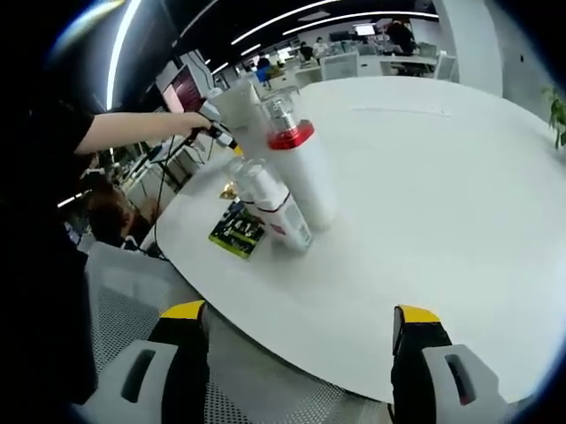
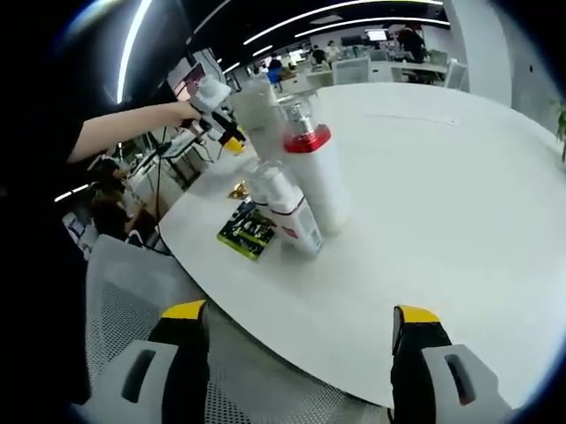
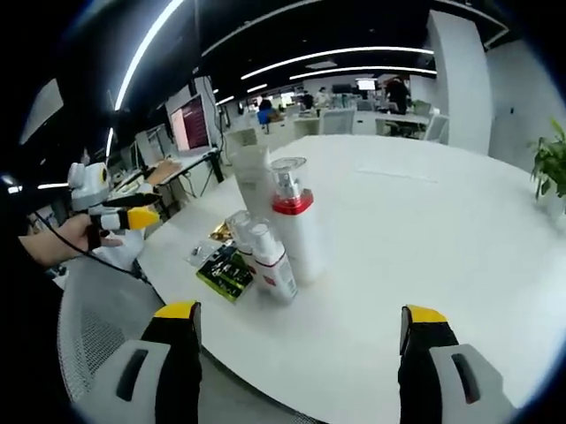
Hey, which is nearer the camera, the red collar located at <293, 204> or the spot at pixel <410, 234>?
red collar located at <293, 204>
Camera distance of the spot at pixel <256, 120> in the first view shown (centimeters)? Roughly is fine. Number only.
16
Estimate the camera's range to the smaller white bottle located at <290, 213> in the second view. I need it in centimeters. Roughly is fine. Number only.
16
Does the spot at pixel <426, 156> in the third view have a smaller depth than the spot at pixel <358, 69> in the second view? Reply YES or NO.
YES
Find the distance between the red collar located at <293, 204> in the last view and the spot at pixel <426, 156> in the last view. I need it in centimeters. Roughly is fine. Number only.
75
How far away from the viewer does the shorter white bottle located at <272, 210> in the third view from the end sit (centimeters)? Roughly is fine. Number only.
16
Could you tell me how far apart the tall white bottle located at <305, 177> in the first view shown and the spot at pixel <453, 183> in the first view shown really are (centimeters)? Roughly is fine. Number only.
22
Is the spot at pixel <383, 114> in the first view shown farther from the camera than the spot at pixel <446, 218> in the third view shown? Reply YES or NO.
YES
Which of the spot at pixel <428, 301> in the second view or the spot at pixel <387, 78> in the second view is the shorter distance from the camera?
spot at pixel <428, 301> in the second view
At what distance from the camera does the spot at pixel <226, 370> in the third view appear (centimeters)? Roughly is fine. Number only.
17
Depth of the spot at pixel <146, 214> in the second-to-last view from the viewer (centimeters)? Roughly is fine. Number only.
124
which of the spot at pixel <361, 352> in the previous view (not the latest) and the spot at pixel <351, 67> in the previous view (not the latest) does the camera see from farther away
spot at pixel <351, 67> in the previous view (not the latest)
